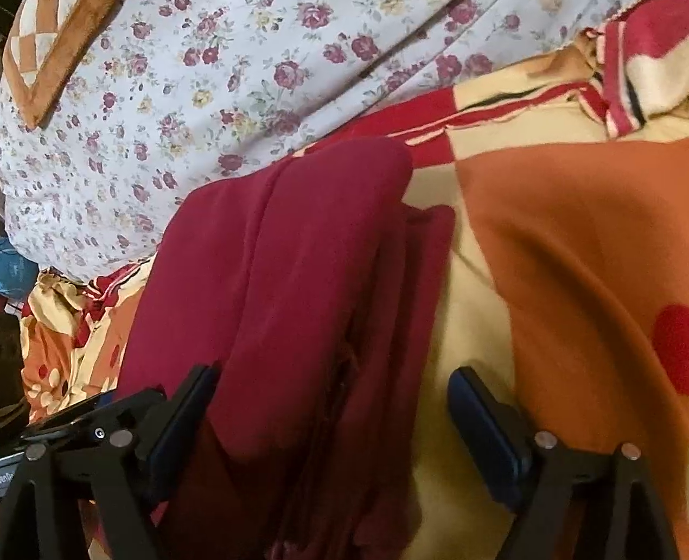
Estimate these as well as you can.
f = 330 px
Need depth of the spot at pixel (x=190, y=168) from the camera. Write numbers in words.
thirty-two centimetres
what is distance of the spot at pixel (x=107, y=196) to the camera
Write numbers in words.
thirty-nine centimetres
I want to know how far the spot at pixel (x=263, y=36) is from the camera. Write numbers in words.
twenty-three centimetres
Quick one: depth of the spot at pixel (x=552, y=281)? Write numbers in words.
eleven centimetres
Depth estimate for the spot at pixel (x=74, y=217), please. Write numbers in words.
forty-six centimetres
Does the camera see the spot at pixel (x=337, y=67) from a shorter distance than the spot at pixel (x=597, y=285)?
no
